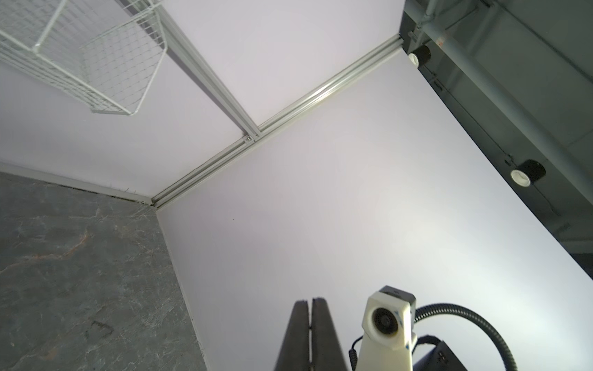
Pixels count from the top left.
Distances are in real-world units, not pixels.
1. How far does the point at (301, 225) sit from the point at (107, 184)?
roughly 533 millimetres
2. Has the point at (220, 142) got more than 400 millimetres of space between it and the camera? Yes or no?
yes
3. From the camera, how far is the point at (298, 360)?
The point at (298, 360) sits about 64 millimetres away.
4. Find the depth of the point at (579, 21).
It's about 1659 millimetres away.
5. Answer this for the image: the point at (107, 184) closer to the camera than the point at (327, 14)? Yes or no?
no
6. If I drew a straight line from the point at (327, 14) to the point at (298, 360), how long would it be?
About 645 millimetres, straight-line.
